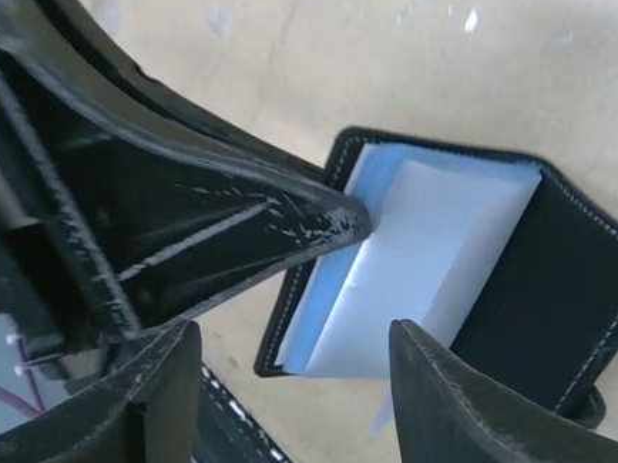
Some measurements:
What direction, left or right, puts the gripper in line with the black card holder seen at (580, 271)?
Right

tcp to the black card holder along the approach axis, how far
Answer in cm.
Around 4.9 cm

